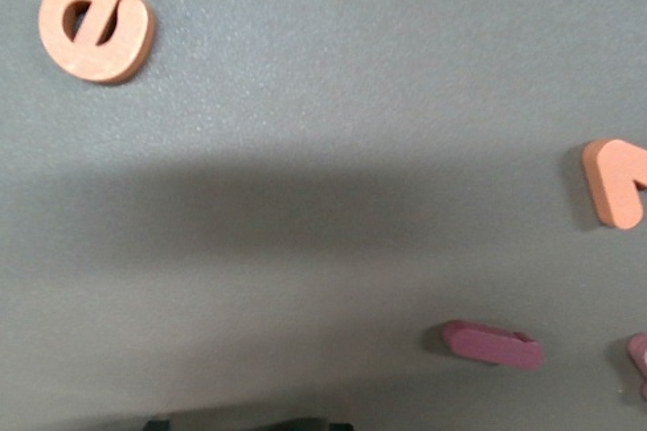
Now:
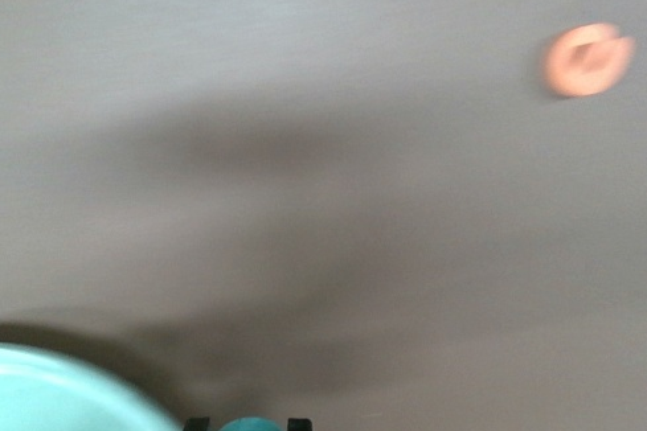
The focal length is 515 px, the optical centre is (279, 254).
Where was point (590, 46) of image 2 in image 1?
[92, 12]
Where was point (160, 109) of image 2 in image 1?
out of view
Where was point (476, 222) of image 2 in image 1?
out of view
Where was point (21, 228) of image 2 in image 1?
out of view
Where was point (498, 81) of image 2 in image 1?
out of view
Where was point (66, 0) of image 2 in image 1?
out of view
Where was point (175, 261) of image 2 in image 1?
out of view
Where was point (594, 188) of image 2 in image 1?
[154, 232]
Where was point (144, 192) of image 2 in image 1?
out of view
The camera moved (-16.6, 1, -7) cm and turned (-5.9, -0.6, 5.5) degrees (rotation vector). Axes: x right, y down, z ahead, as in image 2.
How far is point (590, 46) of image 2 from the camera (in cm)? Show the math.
In image 1: (92, 12)
Lens distortion: small
With the camera's turn undone = (92, 12) rotated by (5.9, 0.6, -5.5) degrees = (62, -35)
Disparity in x = 62 - 590 = -528 px
Pixels from centre = 62 - 279 = -217 px
Depth = (focal length * move right - pixels from centre * move ahead) / disparity = (515 * (-16.6) - (-217) * (-7)) / (-528) = (-8549 - 1519) / (-528) = -10068 / (-528) = 19.1 cm
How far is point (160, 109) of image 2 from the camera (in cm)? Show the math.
In image 1: out of view, so can't triangulate
Depth by eye: about 19.3 cm
